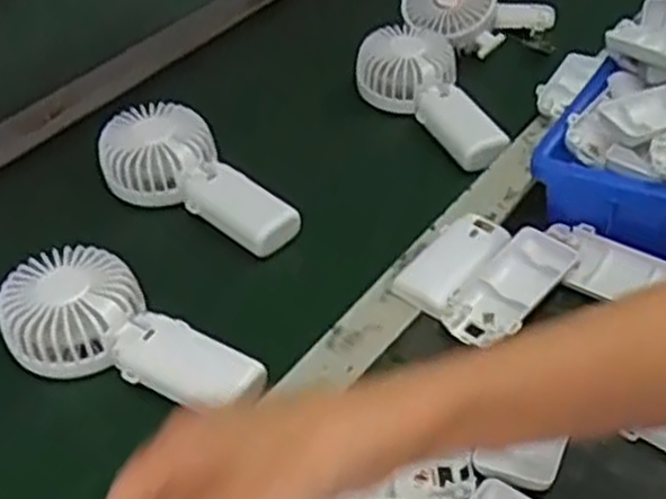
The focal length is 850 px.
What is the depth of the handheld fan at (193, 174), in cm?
65.7
